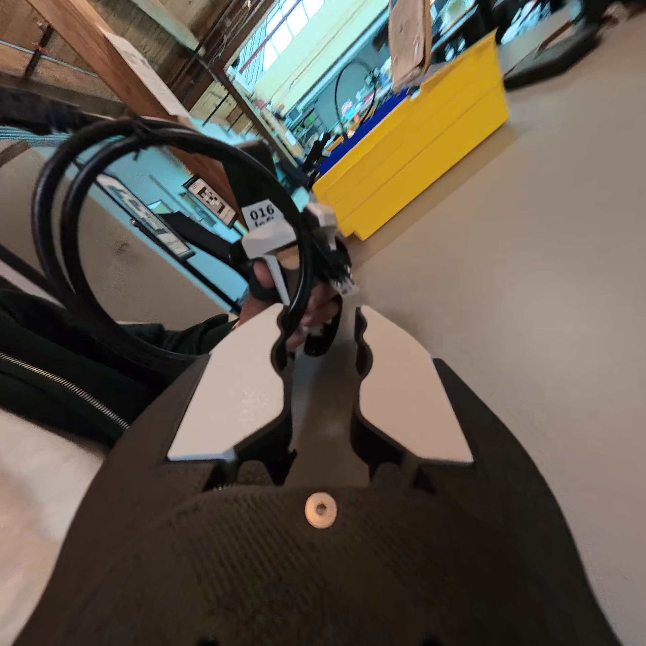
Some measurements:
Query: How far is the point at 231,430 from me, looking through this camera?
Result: approx. 6.9 cm
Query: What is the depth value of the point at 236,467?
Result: approx. 6.4 cm
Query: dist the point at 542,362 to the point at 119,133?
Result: approx. 23.2 cm
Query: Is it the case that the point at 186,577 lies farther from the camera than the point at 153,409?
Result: no
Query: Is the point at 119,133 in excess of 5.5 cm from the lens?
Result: yes
